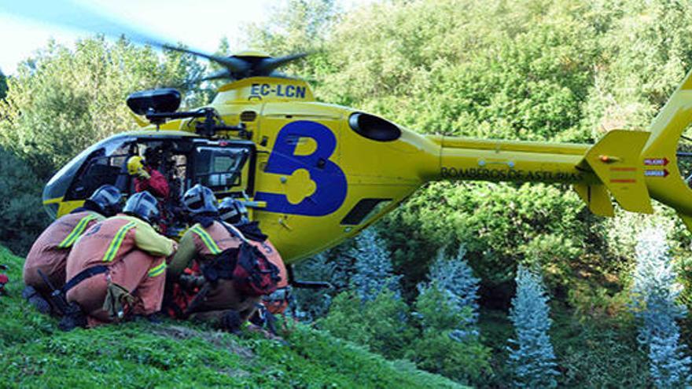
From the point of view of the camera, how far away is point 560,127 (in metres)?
33.2

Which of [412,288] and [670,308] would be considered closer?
[670,308]

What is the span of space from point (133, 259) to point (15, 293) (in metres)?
2.40

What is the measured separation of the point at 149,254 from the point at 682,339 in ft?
83.6

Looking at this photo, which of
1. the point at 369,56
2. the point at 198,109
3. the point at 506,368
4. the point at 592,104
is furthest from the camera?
the point at 369,56

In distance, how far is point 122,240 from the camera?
8195mm

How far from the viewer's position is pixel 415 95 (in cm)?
3750

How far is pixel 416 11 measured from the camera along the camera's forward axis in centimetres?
4522

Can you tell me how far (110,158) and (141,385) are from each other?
6642mm

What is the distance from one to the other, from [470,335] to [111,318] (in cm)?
1576

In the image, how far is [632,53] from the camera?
32.1 meters

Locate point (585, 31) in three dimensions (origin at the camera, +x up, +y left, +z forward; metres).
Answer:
(6.93, -10.20, 35.81)

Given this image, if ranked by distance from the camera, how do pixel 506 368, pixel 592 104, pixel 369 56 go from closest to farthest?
pixel 506 368 → pixel 592 104 → pixel 369 56

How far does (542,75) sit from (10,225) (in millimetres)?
21140

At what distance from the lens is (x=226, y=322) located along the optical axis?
8.72 meters

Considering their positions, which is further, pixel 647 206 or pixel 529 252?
pixel 529 252

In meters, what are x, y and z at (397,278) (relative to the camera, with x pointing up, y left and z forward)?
(-2.83, -1.73, 28.28)

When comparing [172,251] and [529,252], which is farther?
[529,252]

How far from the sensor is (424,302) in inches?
882

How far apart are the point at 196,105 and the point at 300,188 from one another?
32603mm

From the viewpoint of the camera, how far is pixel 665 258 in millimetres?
27422

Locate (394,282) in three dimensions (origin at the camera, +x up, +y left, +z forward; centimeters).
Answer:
(-296, -163, 2825)

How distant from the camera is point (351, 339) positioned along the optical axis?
63.2 feet
